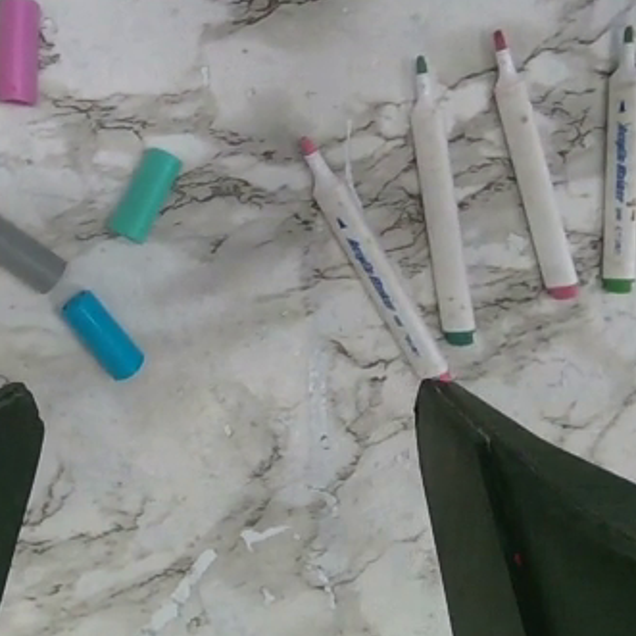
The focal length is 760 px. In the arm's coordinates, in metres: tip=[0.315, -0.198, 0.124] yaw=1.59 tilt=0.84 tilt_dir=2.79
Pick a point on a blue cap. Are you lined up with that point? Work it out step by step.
Blue cap: at (91, 321)
Spot straight below the gripper: (117, 328)
Offset right in the image ≈ -0.009 m
Offset up in the image ≈ 0.002 m
Image right, in the arm's axes = (cos(yaw), sin(yaw)) = (cos(1.59), sin(1.59)) = (-0.019, 1.000)
Image up, in the arm's axes = (-sin(yaw), cos(yaw)) = (-1.000, -0.019)
Move = offset right × image right + offset up × image up = -0.009 × (-0.019, 1.000) + 0.002 × (-1.000, -0.019) = (-0.002, -0.009) m
Goal = tip + move = (0.315, -0.198) + (-0.002, -0.009) = (0.313, -0.207) m
Distance to move = √((-0.002)² + (-0.009)²) = 0.009 m
Lined up (within 0.02 m)? 0.009 < 0.02, so yes
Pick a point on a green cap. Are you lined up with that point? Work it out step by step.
Green cap: at (160, 168)
Spot straight below the gripper: (117, 328)
Offset right in the image ≈ 0.014 m
Offset up in the image ≈ 0.052 m
Image right, in the arm's axes = (cos(yaw), sin(yaw)) = (cos(1.59), sin(1.59)) = (-0.019, 1.000)
Image up, in the arm's axes = (-sin(yaw), cos(yaw)) = (-1.000, -0.019)
Move = offset right × image right + offset up × image up = 0.014 × (-0.019, 1.000) + 0.052 × (-1.000, -0.019) = (-0.052, 0.013) m
Goal = tip + move = (0.315, -0.198) + (-0.052, 0.013) = (0.263, -0.185) m
Distance to move = √((-0.052)² + 0.013²) = 0.054 m
Lined up (within 0.02 m)? 0.054 ≥ 0.02, so no
